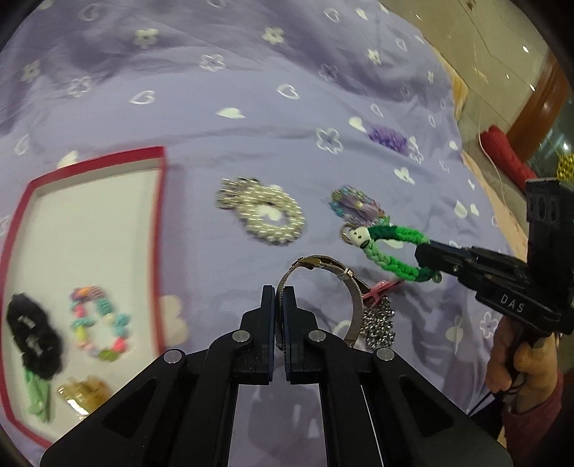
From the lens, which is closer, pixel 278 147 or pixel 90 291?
pixel 90 291

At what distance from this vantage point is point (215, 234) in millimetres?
186

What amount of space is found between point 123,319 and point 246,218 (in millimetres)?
135

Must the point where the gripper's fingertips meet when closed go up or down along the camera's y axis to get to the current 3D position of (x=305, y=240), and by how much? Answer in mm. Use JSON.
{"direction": "up", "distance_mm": 31}

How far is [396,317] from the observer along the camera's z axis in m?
0.18

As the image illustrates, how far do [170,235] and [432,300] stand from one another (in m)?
0.28

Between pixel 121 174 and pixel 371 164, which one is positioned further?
pixel 371 164

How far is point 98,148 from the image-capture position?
199 millimetres

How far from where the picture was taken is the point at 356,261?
0.676ft

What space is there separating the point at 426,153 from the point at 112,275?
2.301ft

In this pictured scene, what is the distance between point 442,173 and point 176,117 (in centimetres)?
62.2

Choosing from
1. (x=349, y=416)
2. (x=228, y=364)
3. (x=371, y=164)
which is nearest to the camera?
(x=349, y=416)

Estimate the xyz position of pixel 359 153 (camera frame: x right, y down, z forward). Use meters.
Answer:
(0.123, -0.125, 0.300)

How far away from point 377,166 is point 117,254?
34.3 cm

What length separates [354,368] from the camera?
6.2cm

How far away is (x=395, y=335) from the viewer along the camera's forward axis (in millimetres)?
170

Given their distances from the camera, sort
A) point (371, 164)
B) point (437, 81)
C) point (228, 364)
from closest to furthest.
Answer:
point (228, 364)
point (371, 164)
point (437, 81)

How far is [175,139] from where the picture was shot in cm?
22.6

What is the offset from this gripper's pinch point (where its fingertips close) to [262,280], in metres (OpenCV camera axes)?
(-0.011, 0.000, 0.043)

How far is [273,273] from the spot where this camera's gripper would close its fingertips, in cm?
4.9

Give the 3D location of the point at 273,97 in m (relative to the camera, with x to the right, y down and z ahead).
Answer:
(-0.005, -0.229, 0.315)

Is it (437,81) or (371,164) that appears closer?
(371,164)

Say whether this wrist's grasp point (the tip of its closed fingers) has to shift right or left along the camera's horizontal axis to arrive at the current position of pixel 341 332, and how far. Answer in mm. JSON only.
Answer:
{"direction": "right", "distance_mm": 53}

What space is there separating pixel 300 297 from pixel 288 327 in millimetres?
88

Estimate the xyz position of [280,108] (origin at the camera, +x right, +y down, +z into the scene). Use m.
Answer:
(0.006, -0.198, 0.303)

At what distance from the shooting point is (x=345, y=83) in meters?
0.39

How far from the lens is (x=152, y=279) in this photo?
0.13 meters
